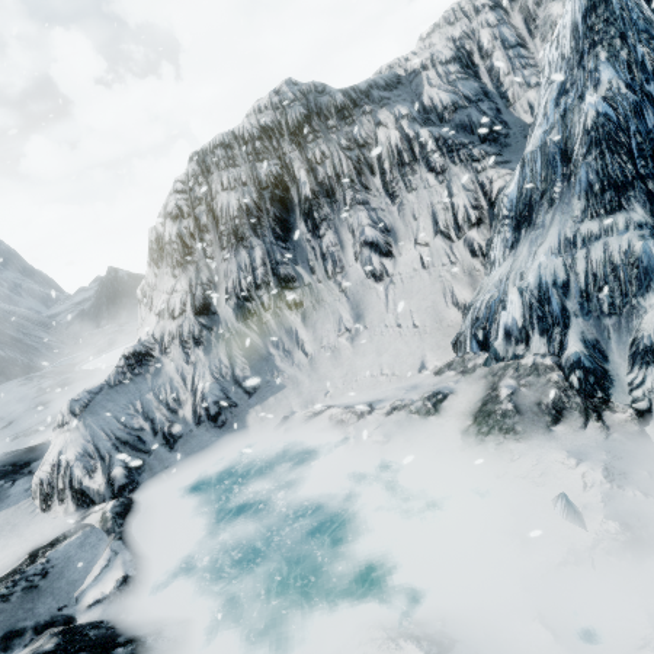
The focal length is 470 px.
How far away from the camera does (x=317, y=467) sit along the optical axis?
17.9 feet

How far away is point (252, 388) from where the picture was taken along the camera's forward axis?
747cm

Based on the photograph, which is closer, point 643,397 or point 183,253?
point 643,397

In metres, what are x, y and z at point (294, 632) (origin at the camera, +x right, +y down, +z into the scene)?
(-0.25, 2.38, 3.37)

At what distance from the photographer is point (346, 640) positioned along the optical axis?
3085mm

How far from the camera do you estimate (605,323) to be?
5021 mm

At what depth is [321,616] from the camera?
3434 millimetres

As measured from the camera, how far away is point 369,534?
4132 mm

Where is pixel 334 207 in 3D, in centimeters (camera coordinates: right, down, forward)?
(11, -229, 942)

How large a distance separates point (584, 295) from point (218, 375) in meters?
5.31

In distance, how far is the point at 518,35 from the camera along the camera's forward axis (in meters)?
10.9

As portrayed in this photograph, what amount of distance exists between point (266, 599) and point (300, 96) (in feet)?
32.3

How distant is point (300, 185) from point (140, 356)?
458 centimetres

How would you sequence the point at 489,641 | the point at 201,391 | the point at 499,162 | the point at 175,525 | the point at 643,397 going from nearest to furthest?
the point at 489,641
the point at 643,397
the point at 175,525
the point at 201,391
the point at 499,162

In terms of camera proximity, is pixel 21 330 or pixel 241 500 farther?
pixel 21 330

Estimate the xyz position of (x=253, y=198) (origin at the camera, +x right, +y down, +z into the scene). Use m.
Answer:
(-1.50, -2.52, 9.51)

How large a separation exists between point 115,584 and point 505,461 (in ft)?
12.8

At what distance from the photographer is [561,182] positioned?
6.61 metres

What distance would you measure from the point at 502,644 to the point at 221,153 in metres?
9.77

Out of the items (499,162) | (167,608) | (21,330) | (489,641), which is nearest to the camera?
(489,641)

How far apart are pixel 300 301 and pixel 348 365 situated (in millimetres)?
1794

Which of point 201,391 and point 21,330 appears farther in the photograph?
point 21,330

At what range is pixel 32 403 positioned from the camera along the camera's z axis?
14.4 meters
